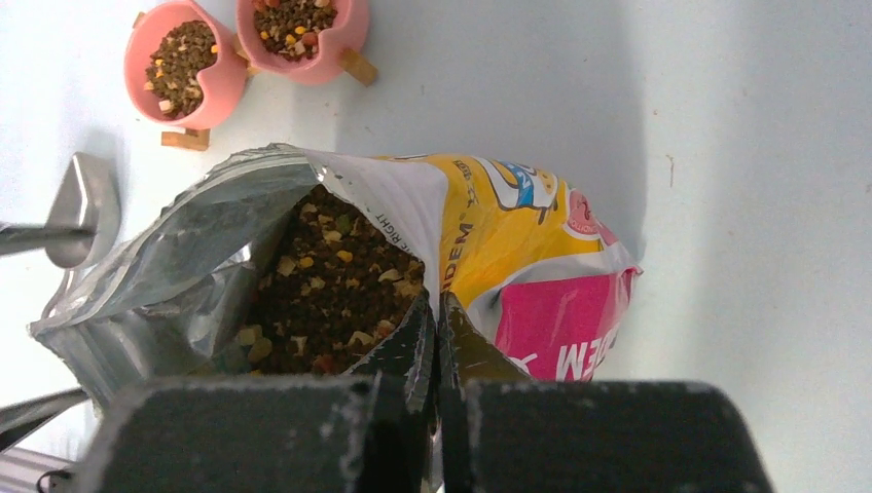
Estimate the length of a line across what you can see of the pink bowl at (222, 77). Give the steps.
Physical size: about 13.5 cm
Edges: (127, 52), (246, 75)
Apparent size = sqrt((246 - 127)^2 + (75 - 52)^2) = 121 px
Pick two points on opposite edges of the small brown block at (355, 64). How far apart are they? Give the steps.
Physical size: about 4.1 cm
Edges: (342, 53), (374, 79)
Apparent size = sqrt((374 - 342)^2 + (79 - 53)^2) = 41 px
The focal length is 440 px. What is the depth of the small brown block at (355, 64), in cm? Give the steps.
Distance = focal length * physical size / apparent size = 440 * 4.1 / 41 = 44.0 cm
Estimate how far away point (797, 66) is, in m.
0.352
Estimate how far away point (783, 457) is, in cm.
36.1
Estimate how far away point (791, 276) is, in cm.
35.6
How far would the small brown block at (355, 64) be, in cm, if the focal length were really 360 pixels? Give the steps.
Distance = focal length * physical size / apparent size = 360 * 4.1 / 41 = 36.0 cm
